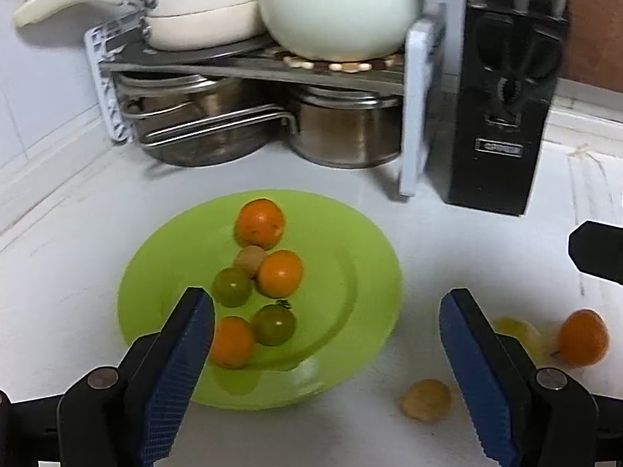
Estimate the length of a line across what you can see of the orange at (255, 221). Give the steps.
Real size ≈ 3.9 cm
Endpoints: (237, 219), (284, 226)
Size in pixels = sqrt((284 - 237)^2 + (226 - 219)^2) = 48 px
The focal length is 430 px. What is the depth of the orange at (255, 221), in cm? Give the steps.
Depth = focal length * real size / size in pixels = 430 * 3.9 / 48 = 34.9 cm
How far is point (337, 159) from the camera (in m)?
0.46
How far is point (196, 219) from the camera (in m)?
0.38
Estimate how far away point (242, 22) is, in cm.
41.4
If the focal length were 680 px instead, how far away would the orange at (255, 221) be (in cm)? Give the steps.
Depth = focal length * real size / size in pixels = 680 * 3.9 / 48 = 55.2 cm
